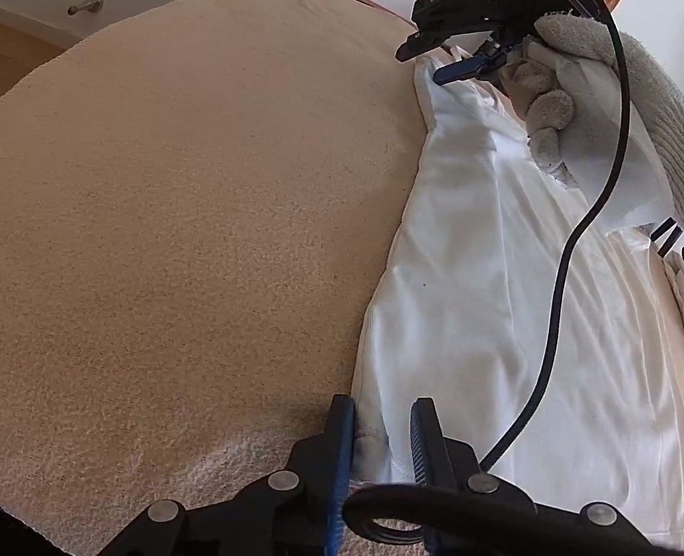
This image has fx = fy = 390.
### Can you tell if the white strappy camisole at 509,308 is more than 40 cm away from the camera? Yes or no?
no

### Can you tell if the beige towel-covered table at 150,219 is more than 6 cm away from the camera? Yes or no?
yes

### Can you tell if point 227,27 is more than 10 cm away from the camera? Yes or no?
yes

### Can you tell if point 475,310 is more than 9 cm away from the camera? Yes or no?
yes

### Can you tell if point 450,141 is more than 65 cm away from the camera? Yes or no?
no

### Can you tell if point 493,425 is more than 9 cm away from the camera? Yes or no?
yes

